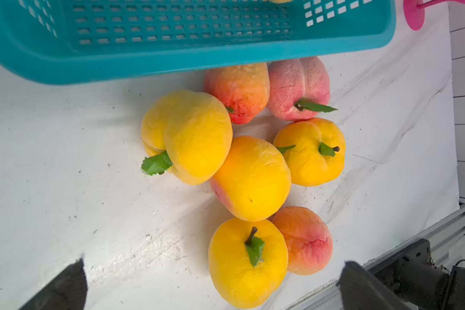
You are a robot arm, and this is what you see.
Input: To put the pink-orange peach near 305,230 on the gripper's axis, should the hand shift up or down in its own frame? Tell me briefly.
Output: Move down.
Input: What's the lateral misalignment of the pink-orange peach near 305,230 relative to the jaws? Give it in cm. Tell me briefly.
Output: Maybe 10.5 cm to the right.
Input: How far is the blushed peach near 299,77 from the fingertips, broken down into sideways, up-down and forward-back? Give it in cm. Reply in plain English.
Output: 9.6 cm to the right, 1.4 cm up and 19.0 cm forward in the hand's frame.
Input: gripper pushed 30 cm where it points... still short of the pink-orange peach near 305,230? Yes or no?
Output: no
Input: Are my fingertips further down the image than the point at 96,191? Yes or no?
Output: Yes.
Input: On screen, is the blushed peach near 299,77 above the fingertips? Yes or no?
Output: Yes.
